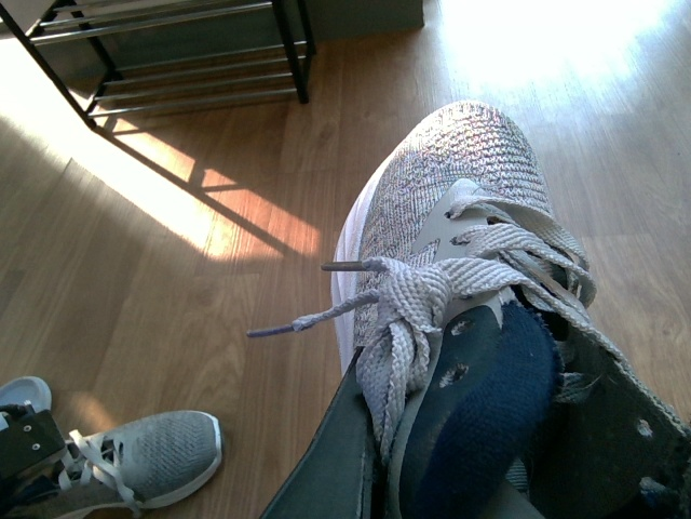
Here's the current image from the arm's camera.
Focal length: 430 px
- If I'm looking through this camera, how far away is point column 105, row 455? Answer in millimetres.
- 463 millimeters
- Need the closer of point column 365, row 418 and point column 317, row 369 to the camera.
- Point column 365, row 418
- Estimate the real-world distance between point column 355, row 402 and point column 552, row 106. Answer in millimetres.
- 841 millimeters
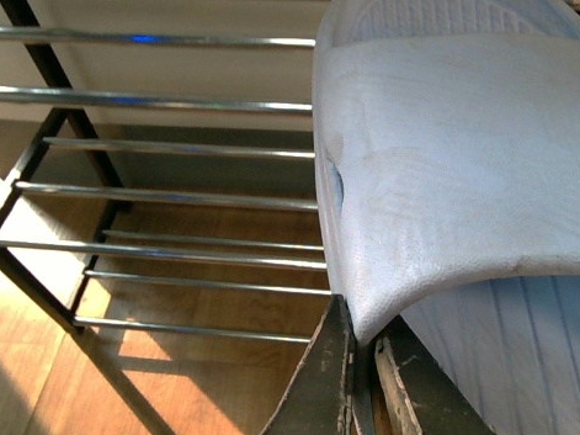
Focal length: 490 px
- If I'm looking through this camera, how far away is point column 393, row 419? Answer in millimetres.
- 72 millimeters
- Need the closer of point column 436, row 24 and point column 366, row 175 to the camera.
- Point column 366, row 175
- Estimate the real-world distance between point column 393, row 419 and point column 436, row 24. Answer in millimetres.
- 125 millimeters
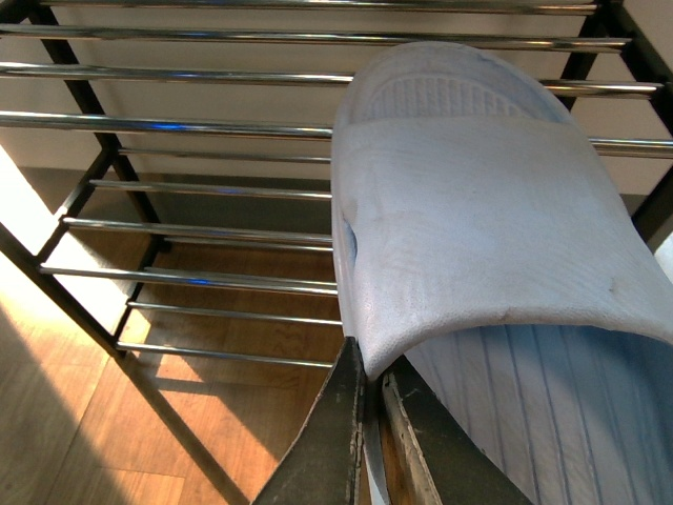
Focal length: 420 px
- If I'm looking through this camera, how far away is point column 119, row 459? Answer in millimetres.
- 505 millimeters
- Need the closer of point column 628, row 242 and point column 597, row 364 to the camera.
- Point column 628, row 242
- Estimate the real-world distance between point column 559, row 145 and point column 651, row 268. Answer in millimetres.
- 47 millimeters
